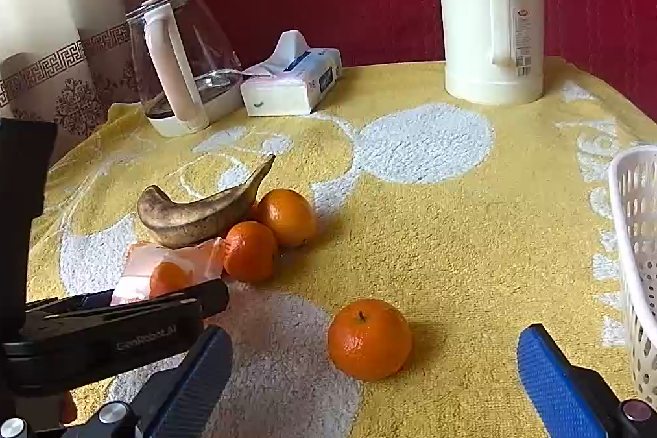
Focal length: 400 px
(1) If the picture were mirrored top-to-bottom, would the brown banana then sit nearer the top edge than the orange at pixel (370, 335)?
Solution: no
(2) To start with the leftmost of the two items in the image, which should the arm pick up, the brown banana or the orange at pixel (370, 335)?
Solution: the brown banana
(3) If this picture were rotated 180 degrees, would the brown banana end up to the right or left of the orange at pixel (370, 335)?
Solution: right
